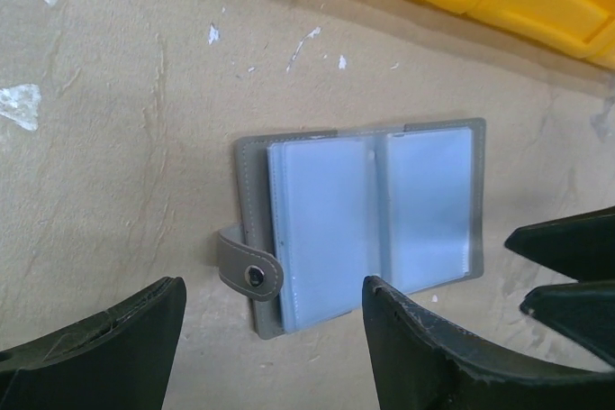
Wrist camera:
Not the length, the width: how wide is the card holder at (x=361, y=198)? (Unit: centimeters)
I'd estimate 9.1 centimeters.

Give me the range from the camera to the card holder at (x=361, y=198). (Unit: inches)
The card holder at (x=361, y=198) sits about 8.3 inches away.

